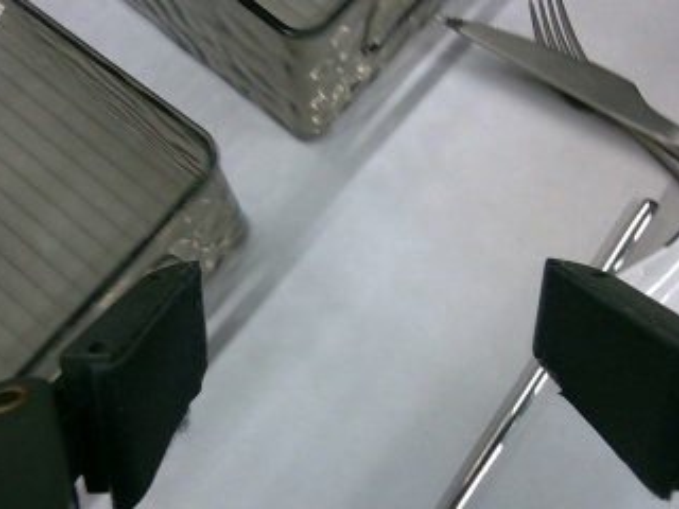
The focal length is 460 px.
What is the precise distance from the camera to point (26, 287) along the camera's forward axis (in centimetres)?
19.7

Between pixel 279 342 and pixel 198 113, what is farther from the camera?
pixel 198 113

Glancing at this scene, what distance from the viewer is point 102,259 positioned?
20.1 centimetres

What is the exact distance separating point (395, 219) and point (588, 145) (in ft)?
0.332

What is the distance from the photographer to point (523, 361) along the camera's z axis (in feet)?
0.652

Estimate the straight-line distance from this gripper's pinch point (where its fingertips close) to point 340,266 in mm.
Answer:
93

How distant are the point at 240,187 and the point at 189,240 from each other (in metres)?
0.065

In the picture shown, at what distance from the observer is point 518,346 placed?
20.0 cm

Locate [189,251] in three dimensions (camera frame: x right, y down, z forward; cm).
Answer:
(-5.2, -0.1, 15.9)

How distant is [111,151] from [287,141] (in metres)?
0.082

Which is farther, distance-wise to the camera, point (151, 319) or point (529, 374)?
point (529, 374)

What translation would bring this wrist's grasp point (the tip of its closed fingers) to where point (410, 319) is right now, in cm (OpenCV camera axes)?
(2.2, 2.1, 8.8)

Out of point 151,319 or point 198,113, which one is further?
point 198,113

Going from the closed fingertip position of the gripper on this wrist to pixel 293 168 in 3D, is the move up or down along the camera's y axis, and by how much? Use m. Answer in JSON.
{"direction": "up", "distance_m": 0.048}

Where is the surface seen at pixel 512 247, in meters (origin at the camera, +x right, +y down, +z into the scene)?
(0.078, -0.003, 0.209)

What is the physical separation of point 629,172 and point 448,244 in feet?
0.311

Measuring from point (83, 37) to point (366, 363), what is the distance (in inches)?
8.31

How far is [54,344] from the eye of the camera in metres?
0.102

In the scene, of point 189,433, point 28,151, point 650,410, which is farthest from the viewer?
point 28,151

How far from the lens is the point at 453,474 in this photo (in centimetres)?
18.8

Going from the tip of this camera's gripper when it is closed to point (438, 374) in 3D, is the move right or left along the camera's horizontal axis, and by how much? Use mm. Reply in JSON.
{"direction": "right", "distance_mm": 34}

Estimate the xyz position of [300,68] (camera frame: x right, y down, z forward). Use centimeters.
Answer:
(-1.4, -6.5, 16.0)

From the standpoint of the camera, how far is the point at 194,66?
0.739ft

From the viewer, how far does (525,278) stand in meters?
0.206

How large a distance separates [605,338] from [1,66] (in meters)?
0.273

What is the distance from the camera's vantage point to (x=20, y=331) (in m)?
0.193

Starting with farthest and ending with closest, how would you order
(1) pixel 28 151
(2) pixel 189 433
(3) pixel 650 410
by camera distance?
(1) pixel 28 151 → (2) pixel 189 433 → (3) pixel 650 410
